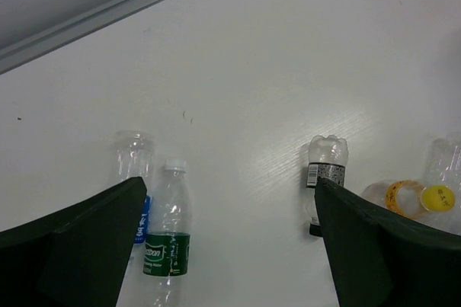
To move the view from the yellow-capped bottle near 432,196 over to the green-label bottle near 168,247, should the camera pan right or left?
Left
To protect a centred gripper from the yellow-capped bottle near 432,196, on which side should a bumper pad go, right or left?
Right
